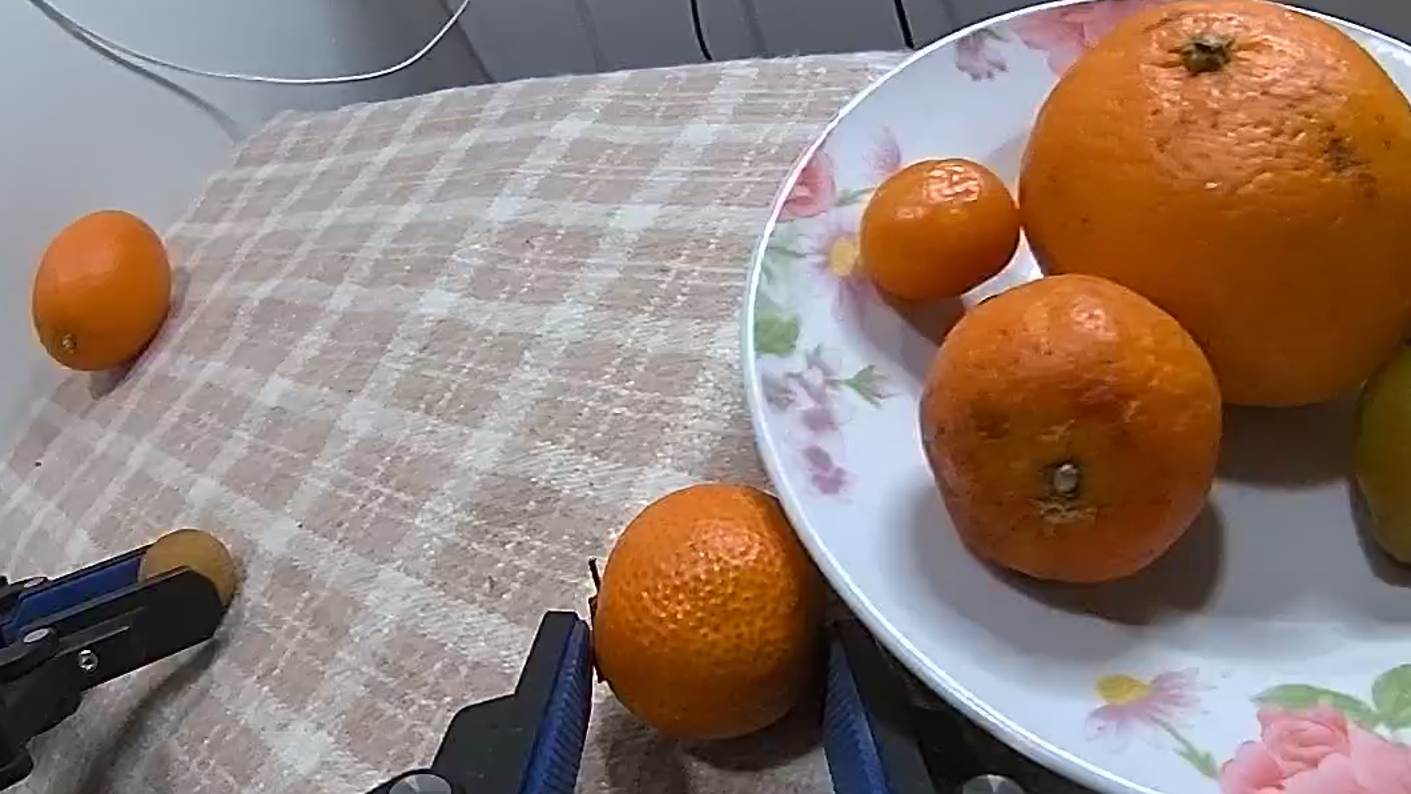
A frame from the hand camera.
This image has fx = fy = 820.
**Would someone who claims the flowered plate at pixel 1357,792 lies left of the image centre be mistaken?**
Yes.

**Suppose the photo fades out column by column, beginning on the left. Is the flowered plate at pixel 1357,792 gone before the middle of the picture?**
No.

